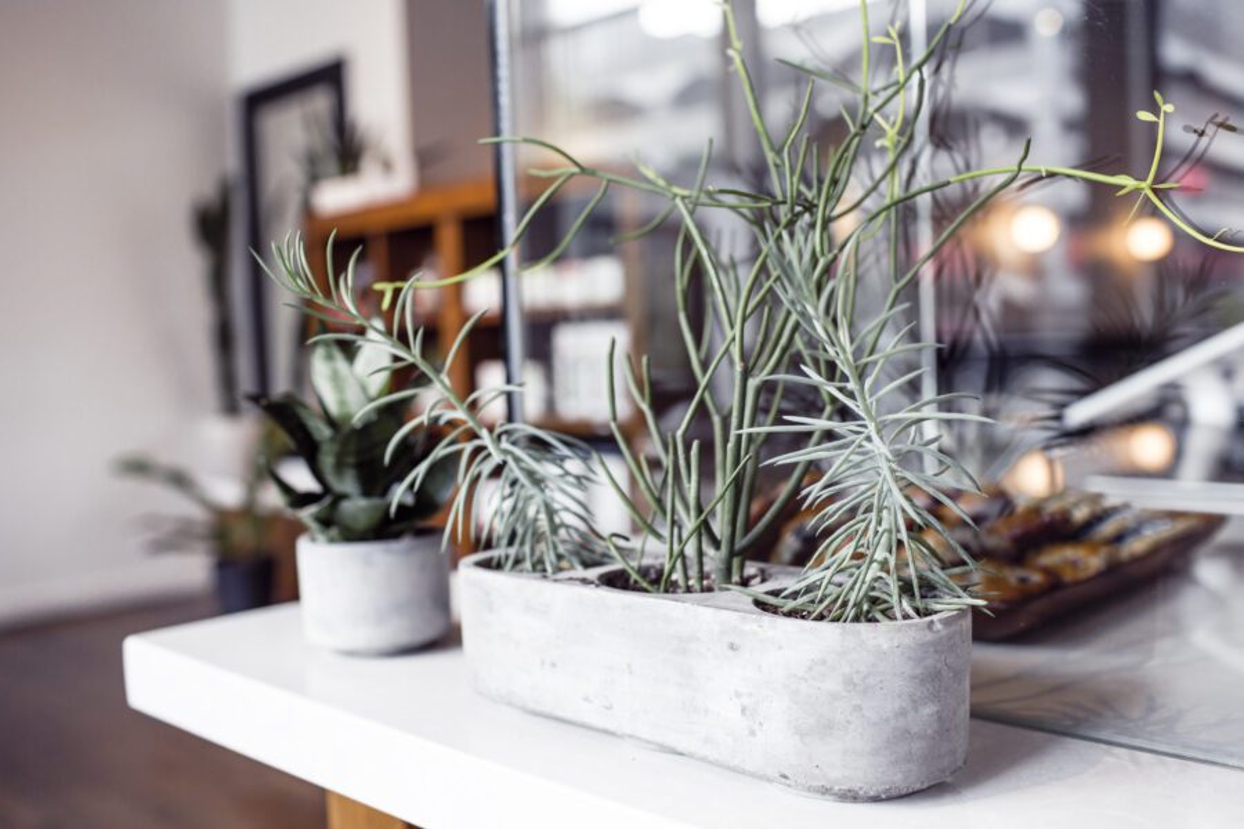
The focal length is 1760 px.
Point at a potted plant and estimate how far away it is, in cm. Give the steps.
Location: (364, 509)
Edge pixels: (336, 343), (386, 652)
Size in the image = √((386 - 336)² + (652 - 343)²) = 313 px
Real size ≈ 21.8 cm
Depth = focal length × real size / size in the image = 1760 × 21.8 / 313 = 122.6 cm
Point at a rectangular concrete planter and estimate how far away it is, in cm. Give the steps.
Location: (729, 677)
Edge pixels: (463, 623), (965, 727)
Size in the image = √((965 - 463)² + (727 - 623)²) = 513 px
Real size ≈ 27.7 cm
Depth = focal length × real size / size in the image = 1760 × 27.7 / 513 = 95.0 cm
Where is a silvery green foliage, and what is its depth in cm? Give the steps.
Location: (458, 433)
Edge pixels: (275, 245), (582, 565)
Size in the image = √((582 - 275)² + (565 - 245)²) = 443 px
Real size ≈ 27.7 cm
Depth = focal length × real size / size in the image = 1760 × 27.7 / 443 = 110.0 cm
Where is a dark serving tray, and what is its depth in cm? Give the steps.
Location: (1088, 589)
Edge pixels: (972, 636), (1223, 522)
Size in the image = √((1223 - 972)² + (636 - 522)²) = 276 px
Real size ≈ 18.1 cm
Depth = focal length × real size / size in the image = 1760 × 18.1 / 276 = 115.4 cm
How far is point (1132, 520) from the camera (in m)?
1.163
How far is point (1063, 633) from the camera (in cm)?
114.3
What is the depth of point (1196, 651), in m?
1.090
